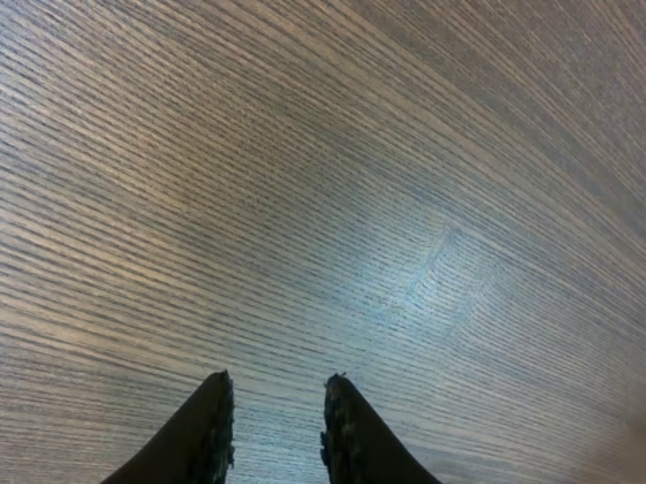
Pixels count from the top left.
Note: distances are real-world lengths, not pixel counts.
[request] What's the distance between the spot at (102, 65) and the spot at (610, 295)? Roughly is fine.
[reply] ~280 mm
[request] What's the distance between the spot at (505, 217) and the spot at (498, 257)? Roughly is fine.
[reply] ~19 mm
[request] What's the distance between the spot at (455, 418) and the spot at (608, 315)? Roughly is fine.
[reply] ~115 mm
